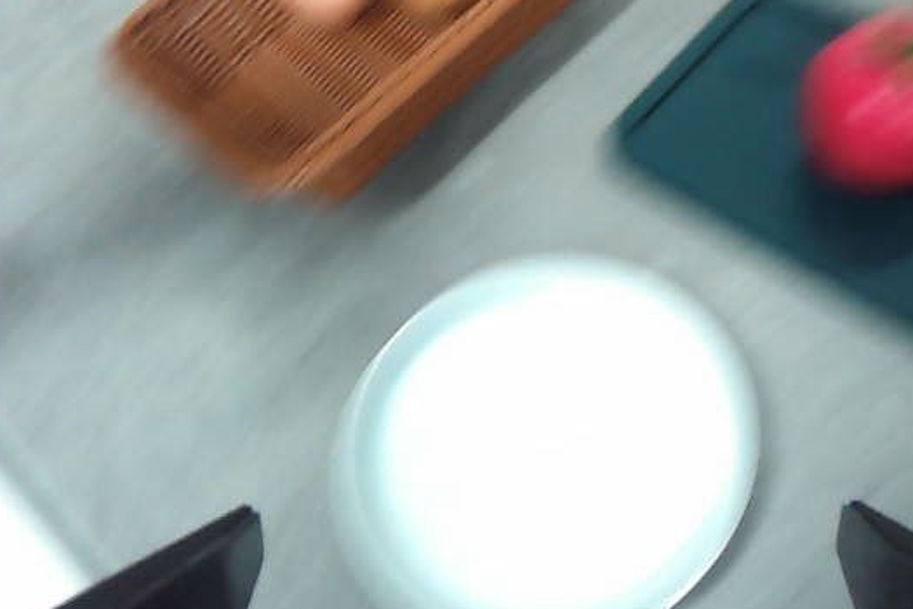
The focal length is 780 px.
For the tomato at (901, 89), what's the left/right correction for the gripper? No need to be exact. Answer in a sentence.
To be in line with the tomato at (901, 89), the fingertips should slide 6 inches to the right.
For the brown wicker basket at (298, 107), what's the left/right correction for the gripper? No need to be exact. Answer in a sentence.
To be in line with the brown wicker basket, the fingertips should slide 6 inches to the left.
in the cam frame, jaws up or down toward the brown wicker basket
Answer in a sentence.
In image space, the end effector points at the brown wicker basket after moving up.
